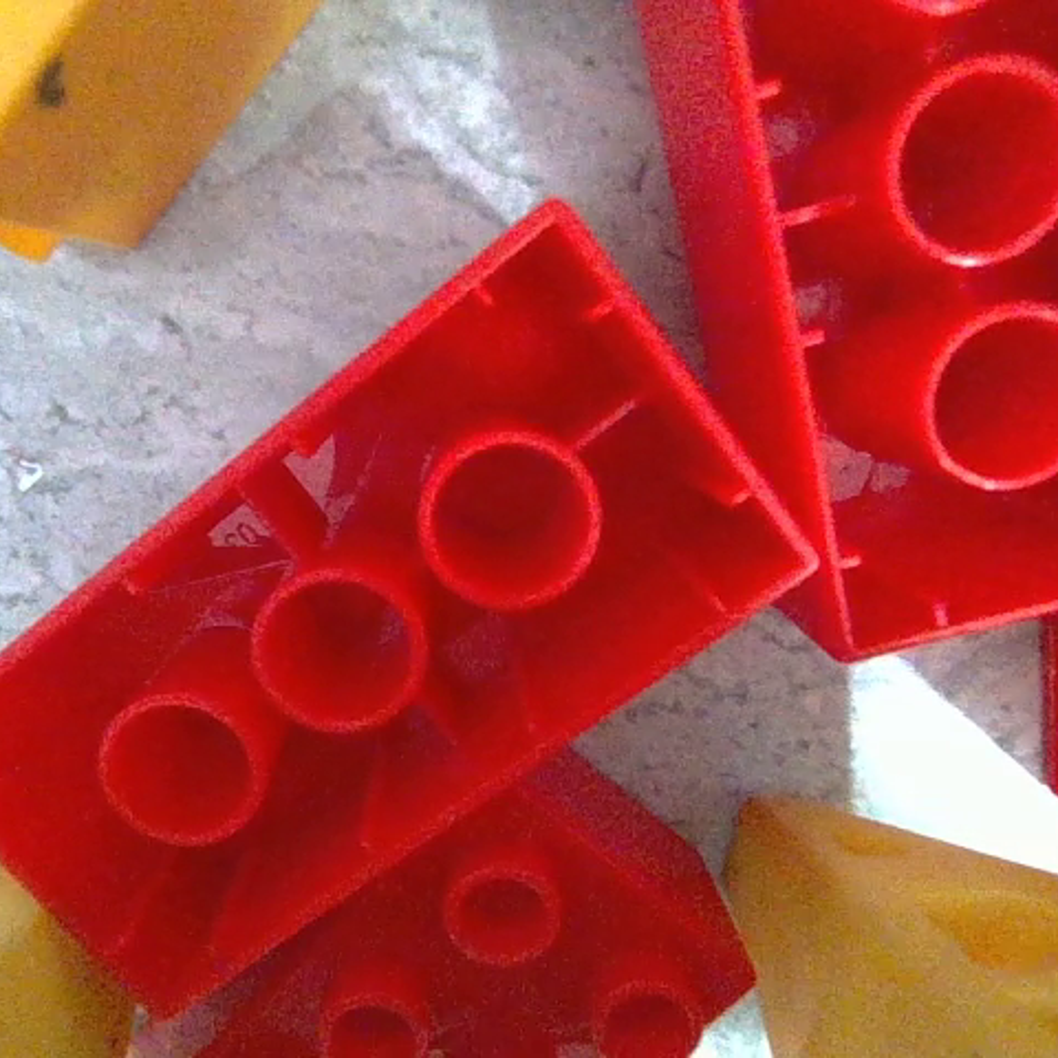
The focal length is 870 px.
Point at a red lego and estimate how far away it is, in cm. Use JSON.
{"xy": [252, 693], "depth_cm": 6.2}
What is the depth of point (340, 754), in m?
0.07
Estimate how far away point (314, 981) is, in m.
0.08
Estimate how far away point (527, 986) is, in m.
0.07
